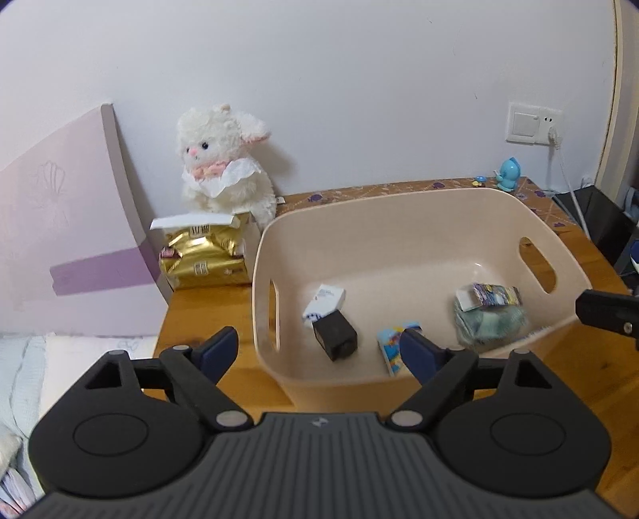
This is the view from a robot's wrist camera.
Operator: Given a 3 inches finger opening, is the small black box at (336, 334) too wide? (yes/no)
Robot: no
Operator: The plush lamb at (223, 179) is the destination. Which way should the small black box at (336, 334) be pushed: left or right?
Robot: left
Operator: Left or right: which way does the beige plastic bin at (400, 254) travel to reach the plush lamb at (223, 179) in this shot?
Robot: left
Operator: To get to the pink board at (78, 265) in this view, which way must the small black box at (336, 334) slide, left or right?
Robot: left
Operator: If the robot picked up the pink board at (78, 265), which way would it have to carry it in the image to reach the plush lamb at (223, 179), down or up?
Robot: up
